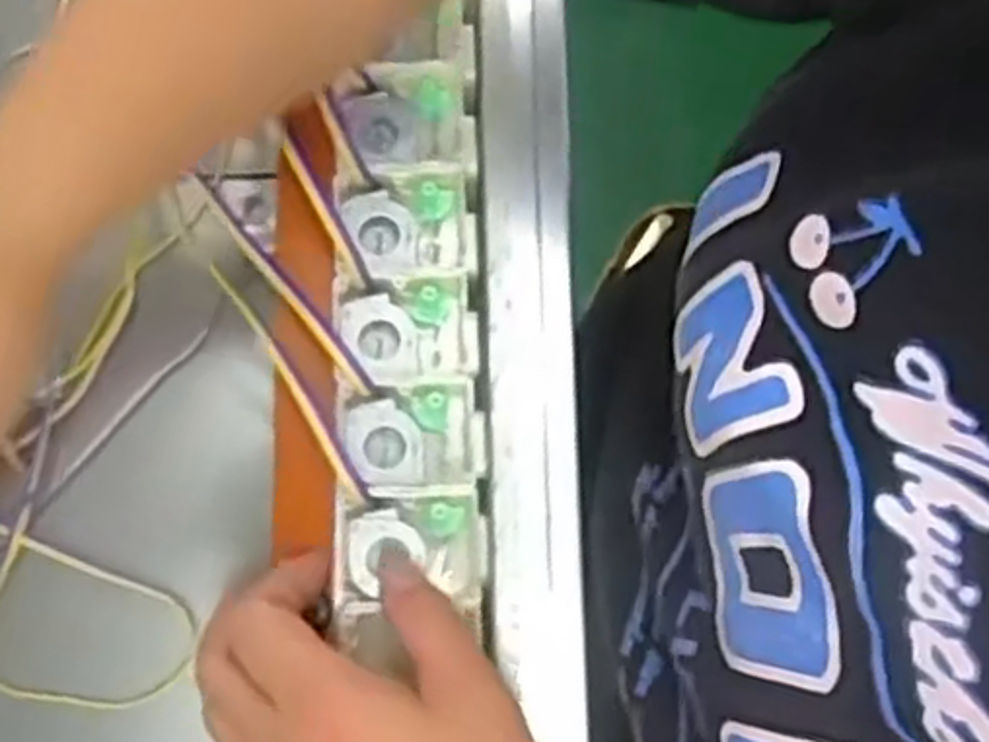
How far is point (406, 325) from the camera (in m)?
0.39
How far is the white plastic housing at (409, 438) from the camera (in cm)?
39.1
